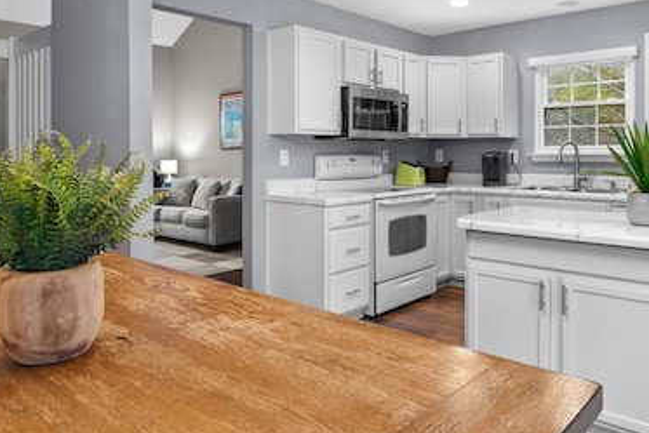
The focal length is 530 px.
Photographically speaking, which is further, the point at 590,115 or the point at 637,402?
the point at 590,115

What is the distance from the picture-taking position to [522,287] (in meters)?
2.27

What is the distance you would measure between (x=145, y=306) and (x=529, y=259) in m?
1.58

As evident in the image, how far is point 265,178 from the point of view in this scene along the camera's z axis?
4123 mm

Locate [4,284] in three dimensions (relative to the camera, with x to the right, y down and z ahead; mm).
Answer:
(-520, 104, 978)

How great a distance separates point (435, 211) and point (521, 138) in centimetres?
119

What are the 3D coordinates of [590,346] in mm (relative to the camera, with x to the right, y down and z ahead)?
(1083, 527, 2086)

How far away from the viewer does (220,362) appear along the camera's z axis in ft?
3.25

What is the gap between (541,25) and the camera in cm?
457

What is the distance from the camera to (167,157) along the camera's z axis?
29.8 ft

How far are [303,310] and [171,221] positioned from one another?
6.05 m

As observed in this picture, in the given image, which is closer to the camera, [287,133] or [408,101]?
[287,133]

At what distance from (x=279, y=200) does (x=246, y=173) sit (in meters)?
0.34

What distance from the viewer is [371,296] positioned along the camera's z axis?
13.1ft

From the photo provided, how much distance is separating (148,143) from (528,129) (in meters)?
3.38

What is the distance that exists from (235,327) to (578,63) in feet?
14.1

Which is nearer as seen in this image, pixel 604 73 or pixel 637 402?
pixel 637 402

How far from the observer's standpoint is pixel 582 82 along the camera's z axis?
14.6ft

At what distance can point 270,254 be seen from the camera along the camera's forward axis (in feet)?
13.5

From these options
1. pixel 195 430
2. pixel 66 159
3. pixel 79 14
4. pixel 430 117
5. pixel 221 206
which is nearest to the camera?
pixel 195 430

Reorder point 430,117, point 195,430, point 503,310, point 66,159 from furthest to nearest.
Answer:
1. point 430,117
2. point 503,310
3. point 66,159
4. point 195,430

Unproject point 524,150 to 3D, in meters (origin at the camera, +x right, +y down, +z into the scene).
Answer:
(1.93, -0.63, 4.83)

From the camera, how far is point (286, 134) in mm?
4121
